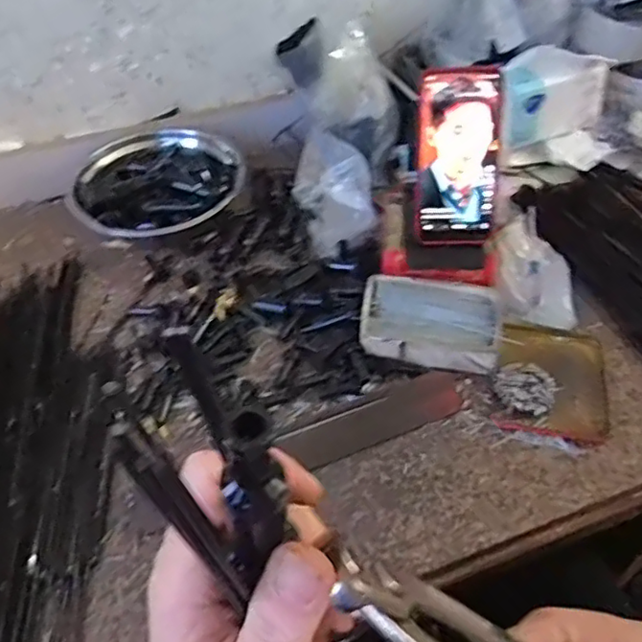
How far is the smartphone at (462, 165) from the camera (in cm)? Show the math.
Opposite edges: (461, 67), (453, 245)
Actual span across the view ≈ 17.2 cm
Apparent span = √((461 - 453)² + (245 - 67)²) = 178 px
Focal length ≈ 610 px
Depth = focal length × actual span / apparent span = 610 × 17.2 / 178 = 58.9 cm
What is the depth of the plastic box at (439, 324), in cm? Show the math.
Opposite edges: (360, 315), (500, 333)
Actual span across the view ≈ 13.8 cm
Apparent span = √((500 - 360)² + (333 - 315)²) = 141 px
Depth = focal length × actual span / apparent span = 610 × 13.8 / 141 = 59.7 cm
